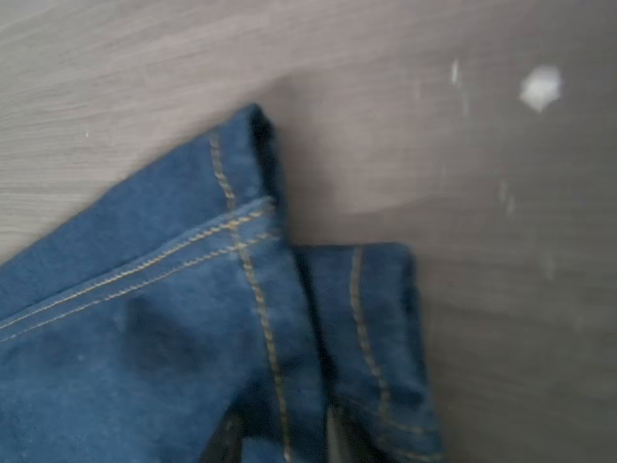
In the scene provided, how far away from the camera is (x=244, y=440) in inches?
4.06

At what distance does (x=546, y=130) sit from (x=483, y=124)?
0.014m

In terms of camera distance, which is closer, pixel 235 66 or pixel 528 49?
pixel 528 49

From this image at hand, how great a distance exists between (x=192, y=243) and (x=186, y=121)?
0.164 ft

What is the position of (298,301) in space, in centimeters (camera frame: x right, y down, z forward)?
(-0.4, 2.0, 9.8)

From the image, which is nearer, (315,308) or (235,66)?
(315,308)

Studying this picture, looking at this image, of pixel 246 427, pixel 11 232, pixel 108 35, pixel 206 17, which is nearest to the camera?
pixel 246 427

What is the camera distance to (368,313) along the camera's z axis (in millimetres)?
91

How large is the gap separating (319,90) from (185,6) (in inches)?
3.03

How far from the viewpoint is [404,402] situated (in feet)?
0.285

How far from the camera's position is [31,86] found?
189mm

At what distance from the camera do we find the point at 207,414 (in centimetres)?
11.0

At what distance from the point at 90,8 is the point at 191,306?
161mm

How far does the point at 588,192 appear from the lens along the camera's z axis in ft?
0.257

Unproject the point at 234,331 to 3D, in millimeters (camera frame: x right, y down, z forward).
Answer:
(-25, 31, 107)

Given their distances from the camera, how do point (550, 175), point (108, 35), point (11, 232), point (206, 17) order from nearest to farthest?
point (550, 175), point (206, 17), point (108, 35), point (11, 232)

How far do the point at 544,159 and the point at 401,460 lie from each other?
3.12 inches

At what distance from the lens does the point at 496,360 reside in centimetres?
8.3

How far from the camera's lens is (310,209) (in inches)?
4.15

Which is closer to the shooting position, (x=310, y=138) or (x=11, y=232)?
(x=310, y=138)

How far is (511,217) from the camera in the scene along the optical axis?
0.276 feet

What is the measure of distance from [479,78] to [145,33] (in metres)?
0.140

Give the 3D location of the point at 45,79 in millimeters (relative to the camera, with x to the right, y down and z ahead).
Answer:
(-152, -82, 182)
